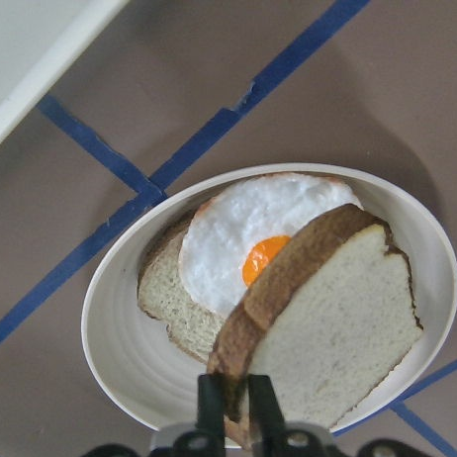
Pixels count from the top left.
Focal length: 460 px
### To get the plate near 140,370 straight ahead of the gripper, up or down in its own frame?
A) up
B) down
B)

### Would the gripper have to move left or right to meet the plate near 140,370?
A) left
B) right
A)

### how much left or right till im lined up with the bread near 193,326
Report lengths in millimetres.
left: 16 millimetres

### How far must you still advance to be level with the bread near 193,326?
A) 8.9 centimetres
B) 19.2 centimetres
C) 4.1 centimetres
A)

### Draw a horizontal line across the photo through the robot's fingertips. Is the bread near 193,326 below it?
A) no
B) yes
A)

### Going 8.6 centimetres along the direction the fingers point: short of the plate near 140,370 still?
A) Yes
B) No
A)

